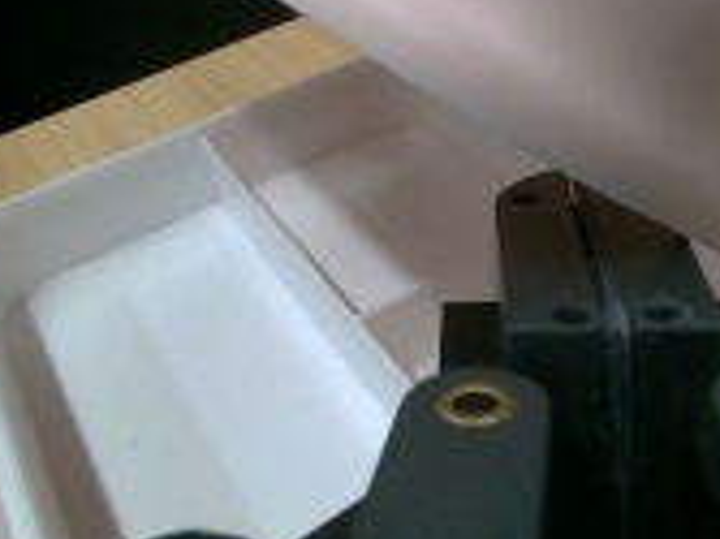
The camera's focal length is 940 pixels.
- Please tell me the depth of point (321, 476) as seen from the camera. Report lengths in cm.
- Around 22.1 cm.
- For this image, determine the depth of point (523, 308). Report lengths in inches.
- I'd estimate 3.2 in.
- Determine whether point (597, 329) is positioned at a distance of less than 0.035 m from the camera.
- No.
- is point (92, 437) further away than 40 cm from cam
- No.
